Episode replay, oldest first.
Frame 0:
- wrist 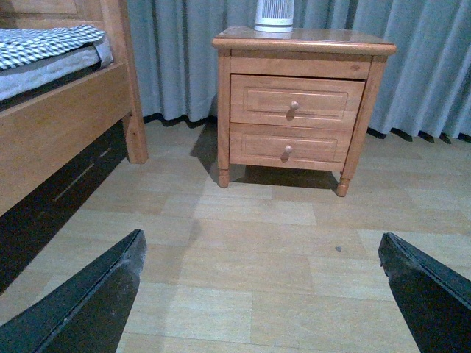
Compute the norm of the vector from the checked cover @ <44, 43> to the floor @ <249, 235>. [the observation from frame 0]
26.5in.
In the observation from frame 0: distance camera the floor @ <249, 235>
32.9in.
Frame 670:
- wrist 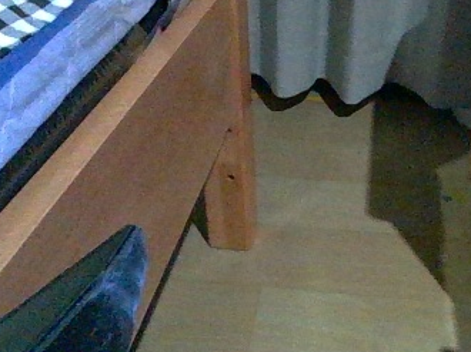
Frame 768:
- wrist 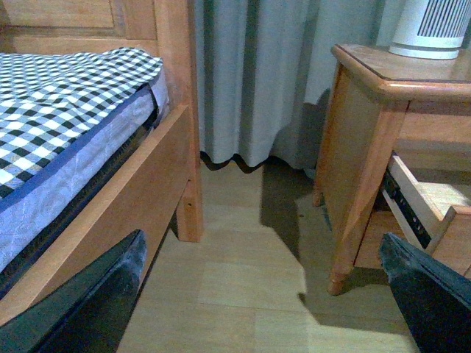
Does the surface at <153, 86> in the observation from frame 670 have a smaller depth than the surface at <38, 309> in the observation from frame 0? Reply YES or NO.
NO.
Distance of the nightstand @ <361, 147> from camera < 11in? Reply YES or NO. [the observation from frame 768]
NO.
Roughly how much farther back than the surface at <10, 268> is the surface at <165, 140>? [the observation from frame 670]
7.0in.
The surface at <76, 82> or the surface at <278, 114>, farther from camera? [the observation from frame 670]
The surface at <278, 114>.
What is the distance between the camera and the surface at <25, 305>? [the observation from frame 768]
8.4in.
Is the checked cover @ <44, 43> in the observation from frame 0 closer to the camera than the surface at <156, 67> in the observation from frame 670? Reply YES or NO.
NO.
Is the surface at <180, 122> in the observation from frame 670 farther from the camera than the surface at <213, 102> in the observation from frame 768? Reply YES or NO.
NO.
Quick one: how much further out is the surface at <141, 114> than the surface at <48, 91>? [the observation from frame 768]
4.0in.
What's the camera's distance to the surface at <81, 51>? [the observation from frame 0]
29.1in.
